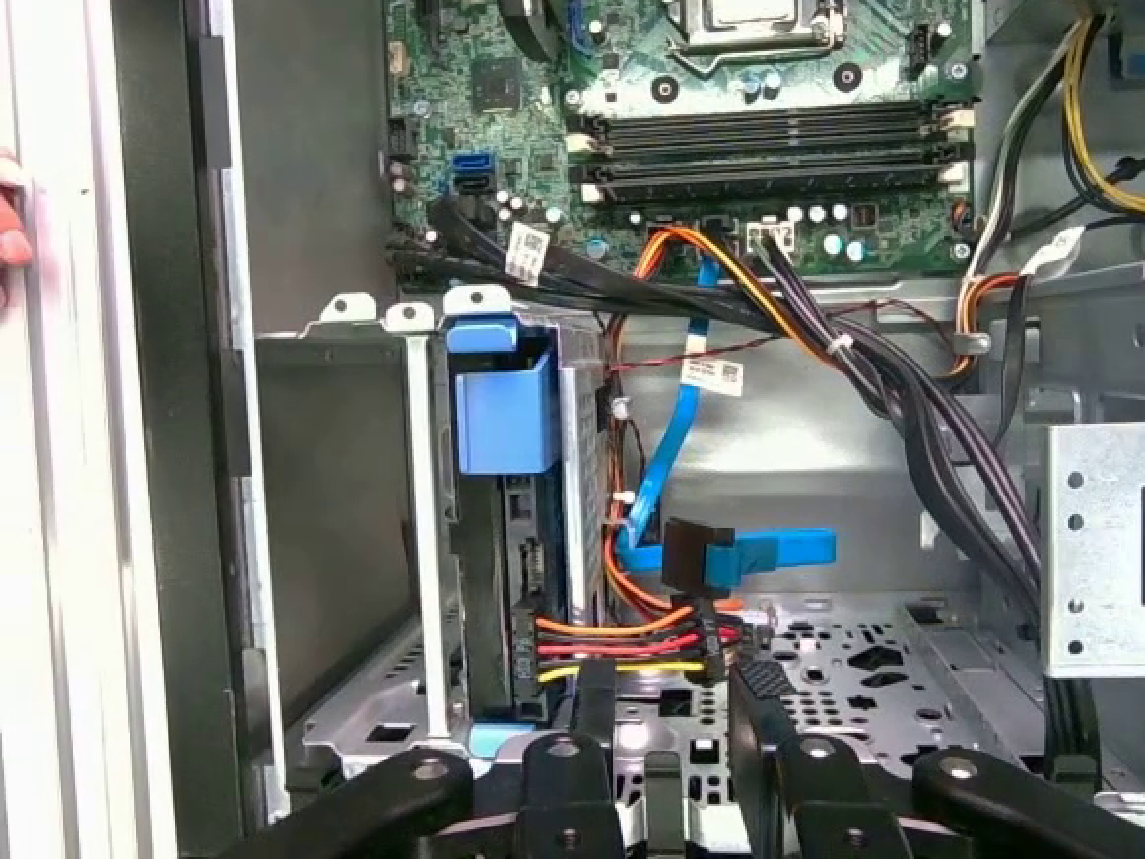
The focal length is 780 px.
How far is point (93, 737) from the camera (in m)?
0.39
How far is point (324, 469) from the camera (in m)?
0.28
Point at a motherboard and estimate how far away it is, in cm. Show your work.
Position in the image: (611, 75)
Endpoints: (391, 95), (972, 95)
Span in the image = 972 - 391 = 581 px
Physical span ≈ 24.4 cm
Distance from the camera = focal length × physical span / span in the image = 780 × 24.4 / 581 = 32.8 cm
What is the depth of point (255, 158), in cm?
23.2
